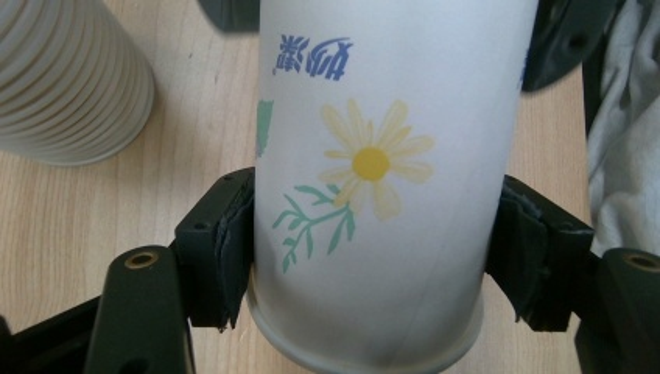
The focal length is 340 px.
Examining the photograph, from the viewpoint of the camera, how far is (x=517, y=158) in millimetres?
185

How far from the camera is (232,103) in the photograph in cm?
17.0

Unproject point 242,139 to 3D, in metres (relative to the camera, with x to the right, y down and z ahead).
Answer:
(-0.044, -0.024, 0.168)

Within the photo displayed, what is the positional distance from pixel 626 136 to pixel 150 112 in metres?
0.257

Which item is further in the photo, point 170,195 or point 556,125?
point 556,125

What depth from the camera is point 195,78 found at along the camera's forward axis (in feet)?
0.556

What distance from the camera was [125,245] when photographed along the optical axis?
0.509 ft

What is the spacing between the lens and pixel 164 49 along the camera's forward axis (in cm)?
16.9

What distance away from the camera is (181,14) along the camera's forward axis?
0.568 feet

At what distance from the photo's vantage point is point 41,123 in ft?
0.376

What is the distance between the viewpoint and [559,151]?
18.9 centimetres

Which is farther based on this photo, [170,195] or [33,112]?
[170,195]

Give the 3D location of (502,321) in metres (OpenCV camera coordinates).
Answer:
(0.088, 0.069, 0.172)

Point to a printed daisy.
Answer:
(372,162)

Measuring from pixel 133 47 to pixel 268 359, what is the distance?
15.2 centimetres

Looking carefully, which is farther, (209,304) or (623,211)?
(623,211)

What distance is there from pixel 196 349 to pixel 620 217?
0.228 metres
